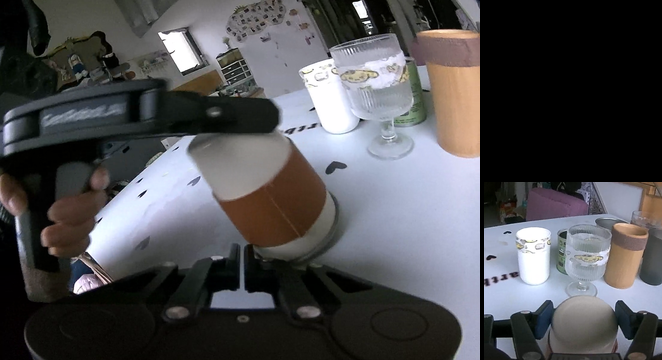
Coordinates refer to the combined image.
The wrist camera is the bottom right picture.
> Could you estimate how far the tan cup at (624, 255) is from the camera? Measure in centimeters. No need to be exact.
Approximately 31 cm.
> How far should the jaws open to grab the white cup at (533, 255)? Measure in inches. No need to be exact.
roughly 2 in
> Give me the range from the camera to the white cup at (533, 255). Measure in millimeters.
Around 285 mm.
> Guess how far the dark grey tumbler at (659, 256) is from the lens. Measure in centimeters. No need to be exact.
I'd say 33 cm.
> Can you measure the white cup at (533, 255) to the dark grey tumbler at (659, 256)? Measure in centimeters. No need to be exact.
I'd say 23 cm.
